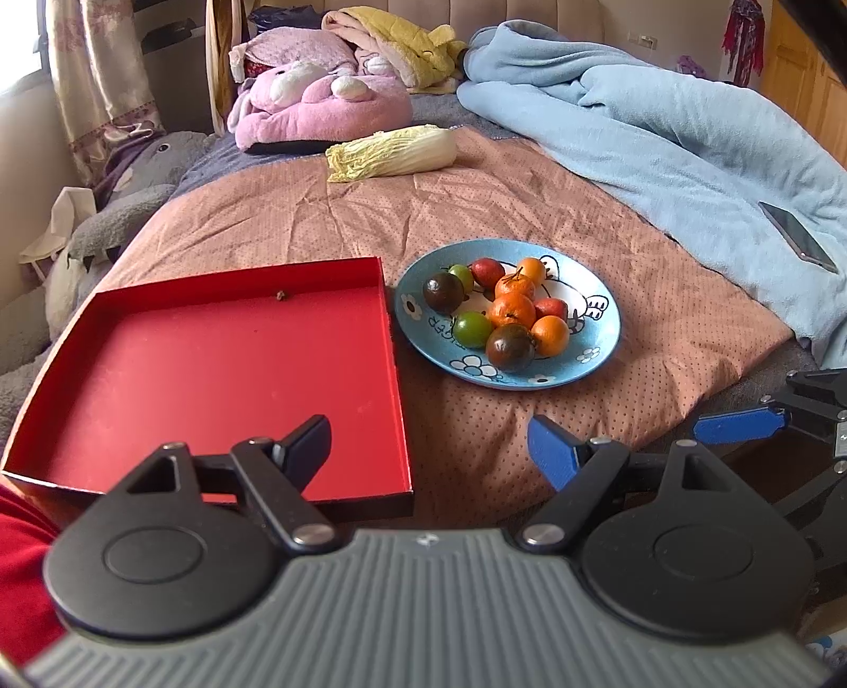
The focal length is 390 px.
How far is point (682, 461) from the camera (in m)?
0.075
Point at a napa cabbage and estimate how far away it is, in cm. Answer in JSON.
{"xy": [391, 154], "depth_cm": 56.9}
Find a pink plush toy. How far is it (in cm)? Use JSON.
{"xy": [317, 106], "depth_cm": 62.7}
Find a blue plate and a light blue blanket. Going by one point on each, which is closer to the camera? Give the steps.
Blue plate: at (598, 349), depth ≈ 30.9 cm
Light blue blanket: at (661, 132), depth ≈ 53.9 cm
Depths: 30.9 < 53.9
Closer: blue plate
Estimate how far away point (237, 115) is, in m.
0.716
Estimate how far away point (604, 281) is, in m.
0.394
